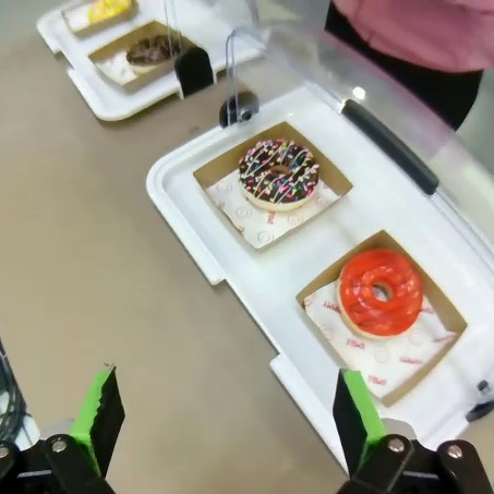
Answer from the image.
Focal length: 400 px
How far away from the viewer does the paper box at (261, 226) sit?
Answer: 44.4cm
How far away from the viewer does the white plastic tray at (266, 278) sit?
Answer: 42.5cm
How far away from the viewer does the red donut sit?
Answer: 37.7cm
Not the length, the width: how wide is the paper box at (261, 226)?
Answer: 13.9cm
